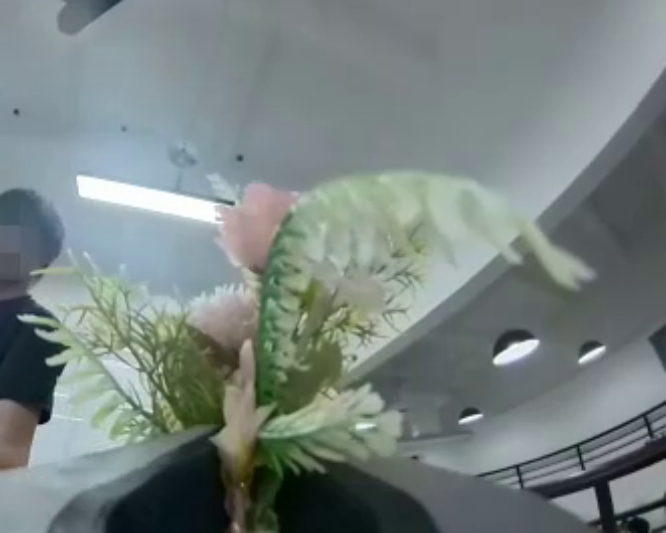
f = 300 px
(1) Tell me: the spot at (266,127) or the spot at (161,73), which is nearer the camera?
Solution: The spot at (161,73) sits closer.
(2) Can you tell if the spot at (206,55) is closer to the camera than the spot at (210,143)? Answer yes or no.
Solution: yes
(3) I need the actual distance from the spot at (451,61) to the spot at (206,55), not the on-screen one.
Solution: Close to 2.0 m.
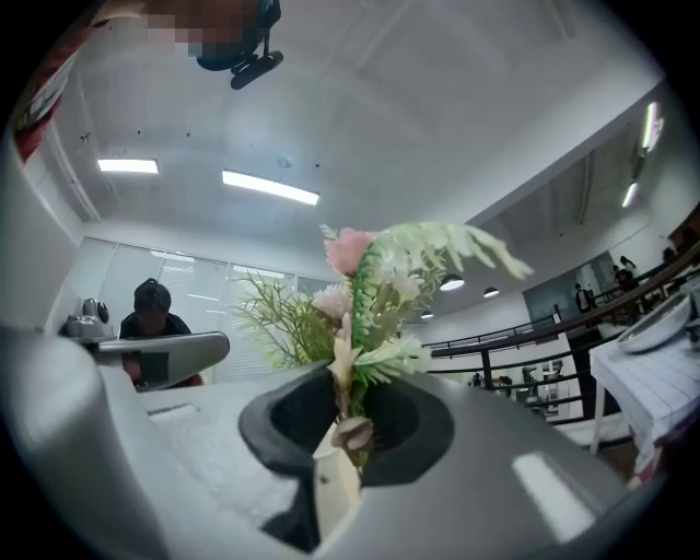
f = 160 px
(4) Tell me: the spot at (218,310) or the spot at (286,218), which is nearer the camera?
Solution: The spot at (218,310) sits closer.
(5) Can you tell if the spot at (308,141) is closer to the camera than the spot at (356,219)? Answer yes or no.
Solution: yes
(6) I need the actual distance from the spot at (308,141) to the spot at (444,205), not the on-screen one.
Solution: Close to 2.1 m.
